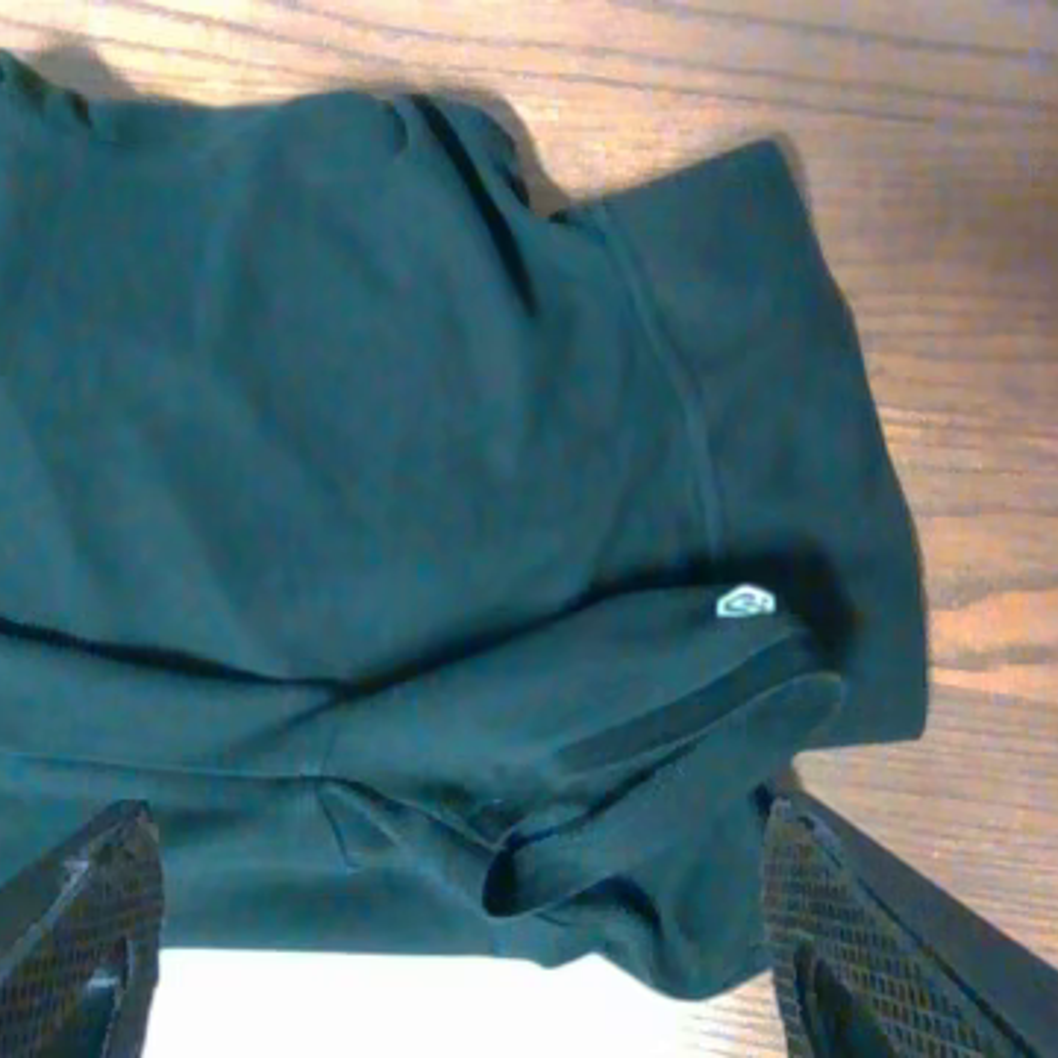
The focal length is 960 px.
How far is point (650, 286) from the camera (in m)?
0.337
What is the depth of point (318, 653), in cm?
34.3
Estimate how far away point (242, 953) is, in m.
0.348
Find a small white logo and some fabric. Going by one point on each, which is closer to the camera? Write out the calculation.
Small white logo: pixel (747, 601), depth ~ 29.8 cm
Fabric: pixel (218, 480), depth ~ 35.5 cm
Compare the depths: 29.8 < 35.5
Closer to the camera: small white logo
